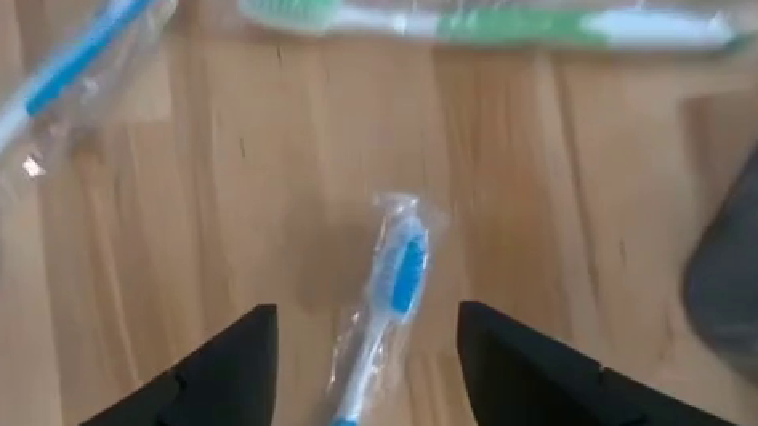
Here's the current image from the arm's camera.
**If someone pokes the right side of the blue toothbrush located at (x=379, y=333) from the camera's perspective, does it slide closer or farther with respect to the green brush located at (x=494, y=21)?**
Farther

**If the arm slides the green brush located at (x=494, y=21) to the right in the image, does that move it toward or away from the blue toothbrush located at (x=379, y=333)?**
Away from

